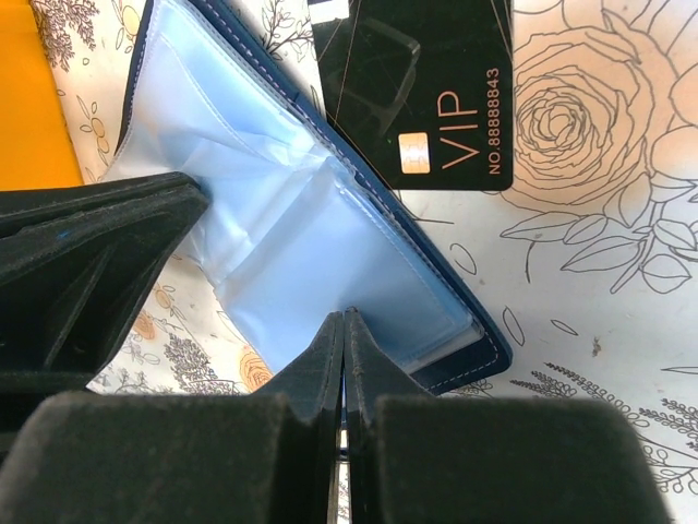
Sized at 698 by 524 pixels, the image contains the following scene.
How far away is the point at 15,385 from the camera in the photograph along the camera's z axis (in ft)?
0.446

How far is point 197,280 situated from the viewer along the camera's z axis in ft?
0.676

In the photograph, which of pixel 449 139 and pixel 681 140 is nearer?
pixel 681 140

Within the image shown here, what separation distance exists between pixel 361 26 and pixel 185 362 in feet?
0.691

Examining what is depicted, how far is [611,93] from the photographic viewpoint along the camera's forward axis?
8.8cm

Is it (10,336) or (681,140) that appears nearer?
(681,140)

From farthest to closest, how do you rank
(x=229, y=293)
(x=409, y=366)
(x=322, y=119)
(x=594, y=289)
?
1. (x=229, y=293)
2. (x=409, y=366)
3. (x=322, y=119)
4. (x=594, y=289)

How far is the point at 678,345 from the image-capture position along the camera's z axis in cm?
10.2

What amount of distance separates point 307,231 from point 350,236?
1.8 centimetres

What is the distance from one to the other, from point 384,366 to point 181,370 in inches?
7.97

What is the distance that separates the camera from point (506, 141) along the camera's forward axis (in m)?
0.104

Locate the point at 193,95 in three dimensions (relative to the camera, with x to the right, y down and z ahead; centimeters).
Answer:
(-5.3, -5.8, 14.4)

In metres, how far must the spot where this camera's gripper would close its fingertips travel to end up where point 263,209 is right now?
0.050

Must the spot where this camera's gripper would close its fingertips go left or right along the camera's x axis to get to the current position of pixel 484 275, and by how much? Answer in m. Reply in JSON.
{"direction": "right", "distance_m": 0.040}

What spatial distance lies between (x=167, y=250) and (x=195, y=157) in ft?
0.123

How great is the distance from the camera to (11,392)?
0.448 ft

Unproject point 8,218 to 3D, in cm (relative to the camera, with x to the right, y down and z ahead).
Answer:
(-10.2, -1.4, 12.6)

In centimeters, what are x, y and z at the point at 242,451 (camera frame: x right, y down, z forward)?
(-0.8, 1.3, 3.1)

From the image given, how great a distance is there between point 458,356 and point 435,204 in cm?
5.0

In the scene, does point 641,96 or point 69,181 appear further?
point 69,181

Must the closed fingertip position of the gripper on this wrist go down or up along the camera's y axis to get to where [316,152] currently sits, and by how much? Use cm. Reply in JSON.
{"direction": "up", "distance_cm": 5.4}

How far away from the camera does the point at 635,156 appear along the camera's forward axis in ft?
0.298

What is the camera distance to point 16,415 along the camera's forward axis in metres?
0.146

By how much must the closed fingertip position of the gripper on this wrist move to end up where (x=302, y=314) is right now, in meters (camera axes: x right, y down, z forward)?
(-0.017, -0.001, 0.019)

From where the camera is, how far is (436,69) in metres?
0.105

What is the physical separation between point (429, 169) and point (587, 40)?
0.149ft

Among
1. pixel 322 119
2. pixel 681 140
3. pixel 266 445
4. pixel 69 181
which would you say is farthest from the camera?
pixel 69 181
